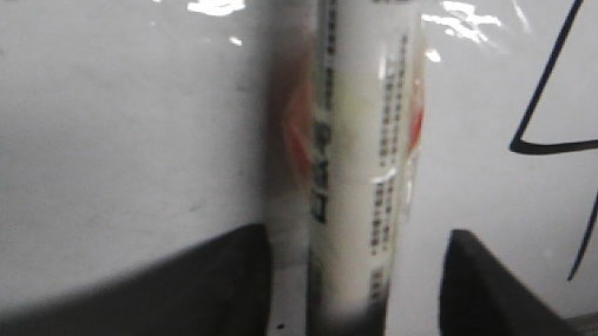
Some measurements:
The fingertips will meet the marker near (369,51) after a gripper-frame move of 0.2 cm right, 4.8 cm up and 1.2 cm back.
